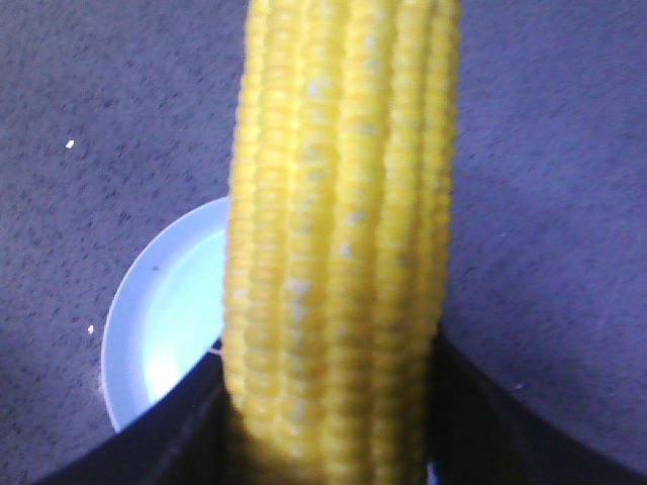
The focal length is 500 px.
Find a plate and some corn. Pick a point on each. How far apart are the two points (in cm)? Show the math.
Plate: at (165, 315), depth ≈ 30.3 cm
Corn: at (338, 243), depth ≈ 8.2 cm
Difference in the image plane ≈ 10.9 cm
Depth difference = 30.3 - 8.2 = 22.1 cm
Straight-line distance = √(difference in the image plane² + depth difference²) = √(10.9² + 22.1²) = 24.6 cm
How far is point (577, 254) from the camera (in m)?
0.30
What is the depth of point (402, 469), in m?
0.09
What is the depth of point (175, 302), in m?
0.31
